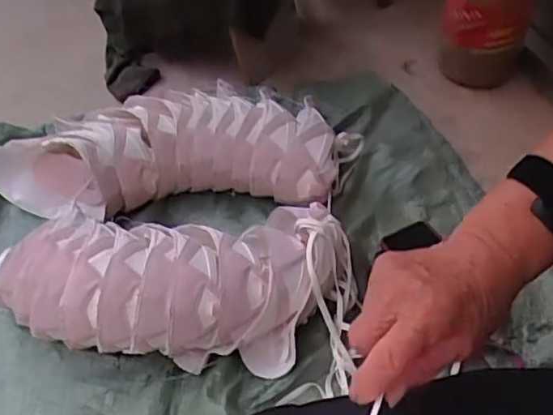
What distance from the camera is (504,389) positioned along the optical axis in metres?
0.40

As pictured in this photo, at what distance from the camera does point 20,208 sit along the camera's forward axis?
1.01 metres

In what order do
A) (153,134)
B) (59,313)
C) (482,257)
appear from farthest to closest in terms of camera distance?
(153,134) > (59,313) > (482,257)

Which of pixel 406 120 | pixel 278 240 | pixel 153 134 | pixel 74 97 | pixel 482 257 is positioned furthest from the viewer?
pixel 74 97

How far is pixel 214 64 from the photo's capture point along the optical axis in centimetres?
124.2

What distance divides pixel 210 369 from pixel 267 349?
7.9 cm

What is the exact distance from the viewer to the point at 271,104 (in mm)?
1007

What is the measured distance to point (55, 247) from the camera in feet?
2.51

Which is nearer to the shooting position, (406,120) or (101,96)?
(406,120)

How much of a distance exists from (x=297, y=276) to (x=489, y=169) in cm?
43.4

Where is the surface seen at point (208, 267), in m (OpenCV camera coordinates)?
(-0.085, 0.075, 0.766)

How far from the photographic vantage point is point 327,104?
118.7cm

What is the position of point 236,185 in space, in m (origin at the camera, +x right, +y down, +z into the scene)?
(-0.065, -0.036, 1.002)

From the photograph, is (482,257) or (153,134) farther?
(153,134)

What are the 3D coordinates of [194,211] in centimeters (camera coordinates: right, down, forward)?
(-13.5, 0.6, 101.3)

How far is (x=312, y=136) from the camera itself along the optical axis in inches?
38.19

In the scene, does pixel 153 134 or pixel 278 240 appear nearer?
pixel 278 240

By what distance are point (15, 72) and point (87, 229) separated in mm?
548

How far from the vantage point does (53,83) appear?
1.22 m

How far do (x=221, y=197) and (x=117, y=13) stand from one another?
47.7 centimetres

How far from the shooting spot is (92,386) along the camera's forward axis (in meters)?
0.81

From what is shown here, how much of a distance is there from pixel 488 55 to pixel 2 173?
2.939ft

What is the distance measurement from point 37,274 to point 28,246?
0.05m
